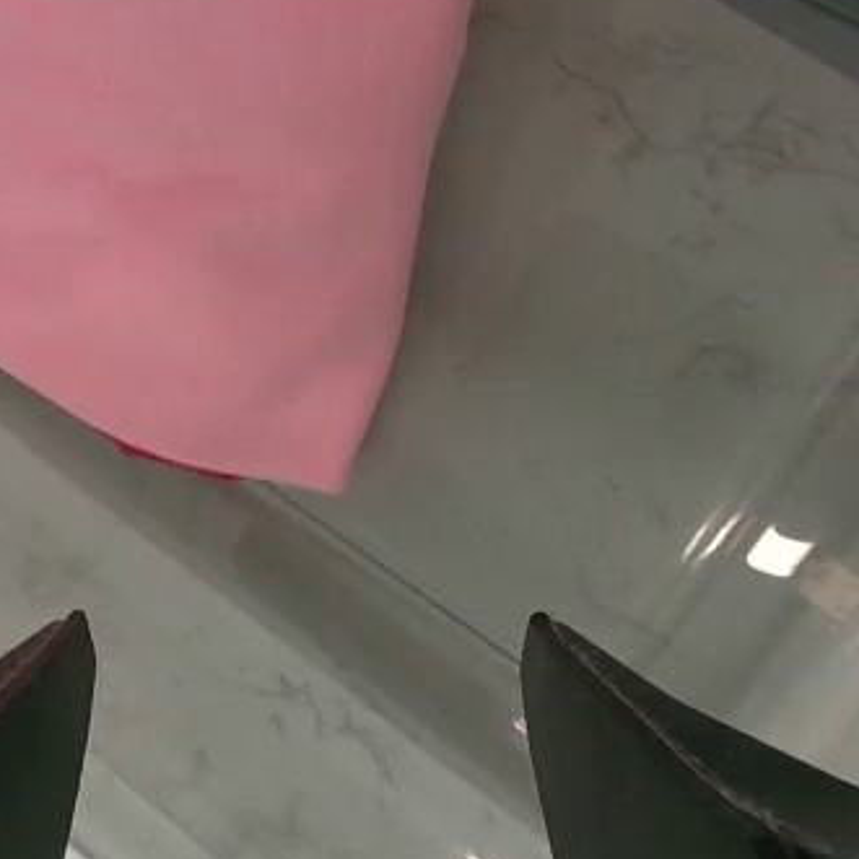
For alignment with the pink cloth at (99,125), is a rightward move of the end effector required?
no
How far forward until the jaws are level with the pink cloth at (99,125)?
0.133 m
